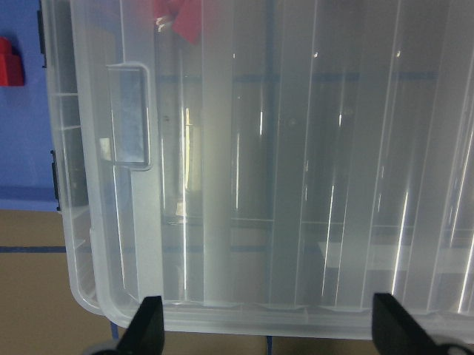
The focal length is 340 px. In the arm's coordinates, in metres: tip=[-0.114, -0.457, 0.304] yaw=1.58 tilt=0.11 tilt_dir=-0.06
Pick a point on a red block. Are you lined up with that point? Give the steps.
Red block: at (10, 63)
Going straight down, the gripper lands at: (251, 171)
Gap right in the image: about -0.288 m
Gap up in the image: about 0.145 m
Image right, in the arm's axes = (cos(yaw), sin(yaw)) = (cos(1.58), sin(1.58)) = (-0.009, 1.000)
Image up, in the arm's axes = (-sin(yaw), cos(yaw)) = (-1.000, -0.009)
Move = gap right * image right + gap up * image up = -0.288 * (-0.009, 1.000) + 0.145 * (-1.000, -0.009) = (-0.142, -0.289) m
Goal = tip + move = (-0.114, -0.457) + (-0.142, -0.289) = (-0.256, -0.746) m
Length of the move = sqrt((-0.142)^2 + (-0.289)^2) = 0.322 m
Lined up (within 0.02 m)? 0.322 >= 0.02, so no
